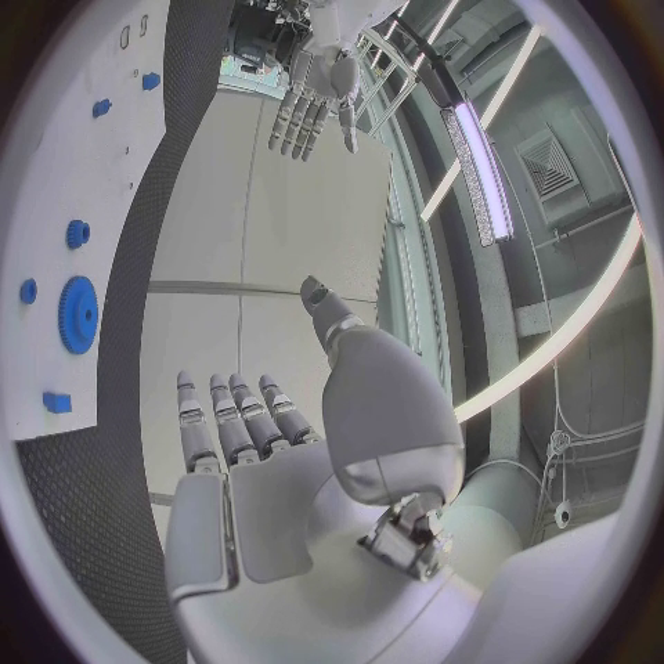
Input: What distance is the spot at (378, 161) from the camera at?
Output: 912 millimetres
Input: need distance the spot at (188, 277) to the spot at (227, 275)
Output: 162 millimetres
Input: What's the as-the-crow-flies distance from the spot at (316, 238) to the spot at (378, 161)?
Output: 613 millimetres
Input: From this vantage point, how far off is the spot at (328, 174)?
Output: 804 millimetres
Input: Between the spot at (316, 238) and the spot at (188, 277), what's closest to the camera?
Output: the spot at (188, 277)
